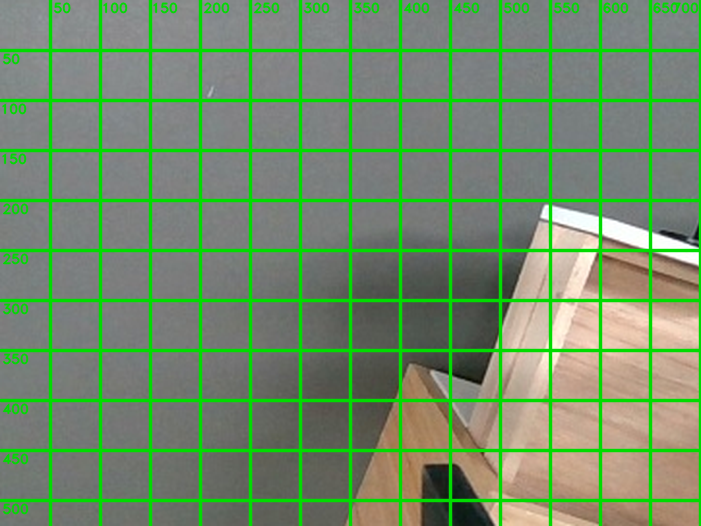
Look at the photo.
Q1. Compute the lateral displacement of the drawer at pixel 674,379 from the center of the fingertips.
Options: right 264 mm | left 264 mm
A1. right 264 mm

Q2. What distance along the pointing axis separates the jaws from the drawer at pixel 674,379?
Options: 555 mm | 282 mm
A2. 282 mm

